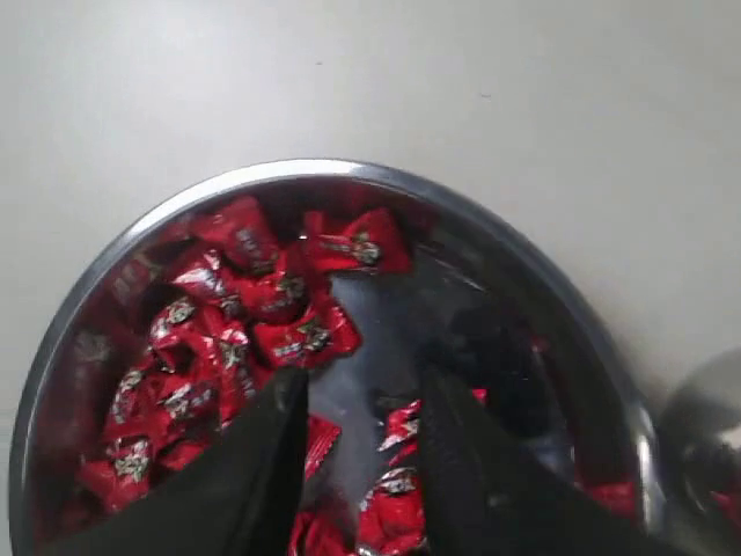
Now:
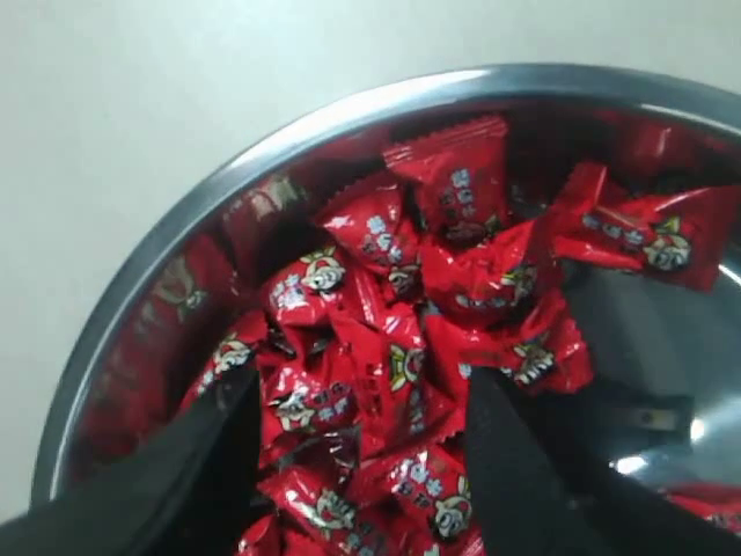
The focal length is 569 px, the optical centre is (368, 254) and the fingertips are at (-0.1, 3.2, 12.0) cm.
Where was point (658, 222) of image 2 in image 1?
[354, 236]
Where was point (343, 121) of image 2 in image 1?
[166, 214]
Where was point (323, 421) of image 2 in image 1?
[196, 406]
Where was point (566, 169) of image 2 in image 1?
[306, 218]
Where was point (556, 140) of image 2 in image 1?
[290, 203]
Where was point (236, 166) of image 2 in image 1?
[108, 253]
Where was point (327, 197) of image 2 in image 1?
[174, 264]
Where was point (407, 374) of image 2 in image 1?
[233, 358]
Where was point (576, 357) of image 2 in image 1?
[342, 328]
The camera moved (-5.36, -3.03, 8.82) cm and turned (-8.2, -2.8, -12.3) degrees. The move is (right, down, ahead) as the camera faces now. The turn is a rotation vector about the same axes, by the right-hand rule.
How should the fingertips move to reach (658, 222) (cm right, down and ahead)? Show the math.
Same point in image 1: (354, 236)
Lens distortion: small
Corrected for the turn = (354, 236) rotated by (8.2, 2.8, 12.3) degrees = (395, 155)
Shift in x = 395 - 658 = -263 px
Pixels from centre = 395 - 368 = 27 px
Depth = (focal length * move right - pixels from centre * move ahead) / shift = (569 * (-5.36) - 27 * 8.82) / (-263) = (-3049.84 - 238.14) / (-263) = -3287.98 / (-263) = 12.5 cm
Right of the camera = (x - centre x) * depth / focal length = (658 - 368) * 12.5 / 569 = 6.4 cm
Down from the camera = (y - centre y) * depth / focal length = (222 - 254) * 12.5 / 569 = -0.7 cm
Offset = (right, down, depth) - fingertips = (6.4, -0.7, 12.5) - (-0.1, 3.2, 12.0) = (6.5, -3.9, 0.5) cm
Is that point where the fingertips would close? no
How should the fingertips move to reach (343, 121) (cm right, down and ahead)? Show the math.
Same point in image 1: (166, 214)
Lens distortion: small
Corrected for the turn = (166, 214) rotated by (8.2, 2.8, 12.3) degrees = (214, 93)
Shift in x = 214 - 343 = -129 px
Pixels from centre = 214 - 368 = -154 px
Depth = (focal length * move right - pixels from centre * move ahead) / shift = (569 * (-5.36) - (-154) * 8.82) / (-129) = (-3049.84 - (-1358.28)) / (-129) = -1691.56 / (-129) = 13.1 cm
Right of the camera = (x - centre x) * depth / focal length = (343 - 368) * 13.1 / 569 = -0.6 cm
Down from the camera = (y - centre y) * depth / focal length = (121 - 254) * 13.1 / 569 = -3.1 cm
Offset = (right, down, depth) - fingertips = (-0.6, -3.1, 13.1) - (-0.1, 3.2, 12.0) = (-0.5, -6.3, 1.1) cm
Is that point where the fingertips would close? no
